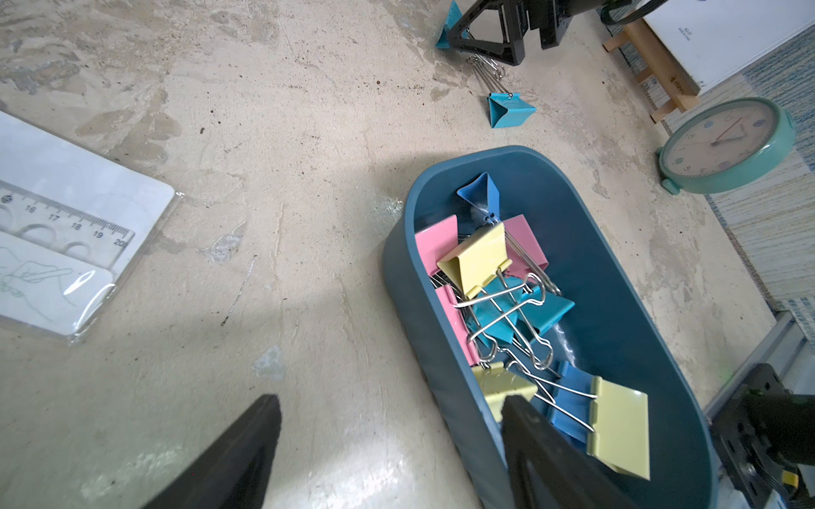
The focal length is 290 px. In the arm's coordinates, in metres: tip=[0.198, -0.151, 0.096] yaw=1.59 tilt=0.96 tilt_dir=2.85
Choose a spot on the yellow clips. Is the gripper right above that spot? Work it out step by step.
Yellow clips: at (479, 261)
Going straight down, the gripper lands at: (342, 399)
Error right in the picture ≈ 0.080 m
Error up in the picture ≈ 0.078 m
Picture right, in the arm's axes = (cos(yaw), sin(yaw)) = (cos(1.59), sin(1.59)) = (-0.019, 1.000)
Picture up, in the arm's axes = (-sin(yaw), cos(yaw)) = (-1.000, -0.019)
Move = error right * picture right + error up * picture up = 0.080 * (-0.019, 1.000) + 0.078 * (-1.000, -0.019) = (-0.080, 0.079) m
Target = tip + move = (0.198, -0.151) + (-0.080, 0.079) = (0.118, -0.072) m
Length of the move = sqrt((-0.080)^2 + 0.079^2) = 0.112 m
Lined up (within 0.02 m)? 0.112 >= 0.02, so no
